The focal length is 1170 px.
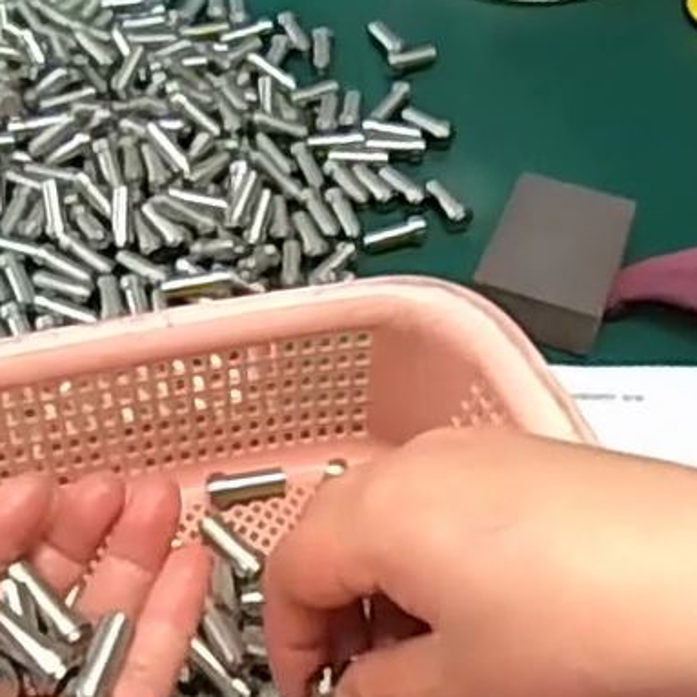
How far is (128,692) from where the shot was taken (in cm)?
26.5

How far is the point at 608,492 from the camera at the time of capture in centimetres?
26.3

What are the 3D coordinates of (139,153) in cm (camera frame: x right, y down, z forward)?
(-9.1, -8.4, 49.6)

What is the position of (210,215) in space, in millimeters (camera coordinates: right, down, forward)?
(-57, -55, 478)

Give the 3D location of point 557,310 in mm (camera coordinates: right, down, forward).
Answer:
(80, -15, 461)

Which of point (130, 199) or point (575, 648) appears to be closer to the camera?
point (575, 648)

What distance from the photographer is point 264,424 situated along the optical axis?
41.8 centimetres

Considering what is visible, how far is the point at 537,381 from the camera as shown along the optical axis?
35.6 centimetres

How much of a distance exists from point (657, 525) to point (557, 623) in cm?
3.0

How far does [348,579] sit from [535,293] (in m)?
0.202

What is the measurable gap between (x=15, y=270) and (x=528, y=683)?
28.5 cm

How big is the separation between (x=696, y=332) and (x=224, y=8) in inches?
10.86

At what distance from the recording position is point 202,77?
0.531m

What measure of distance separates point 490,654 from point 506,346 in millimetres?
118

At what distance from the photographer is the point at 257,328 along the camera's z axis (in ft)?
1.201

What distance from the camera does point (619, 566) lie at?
253 mm

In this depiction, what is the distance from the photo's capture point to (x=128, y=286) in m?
0.462

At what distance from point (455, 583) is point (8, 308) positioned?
0.826 feet

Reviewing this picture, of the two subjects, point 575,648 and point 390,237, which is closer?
point 575,648

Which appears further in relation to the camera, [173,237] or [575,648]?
[173,237]

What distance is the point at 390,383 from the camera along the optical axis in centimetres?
38.8
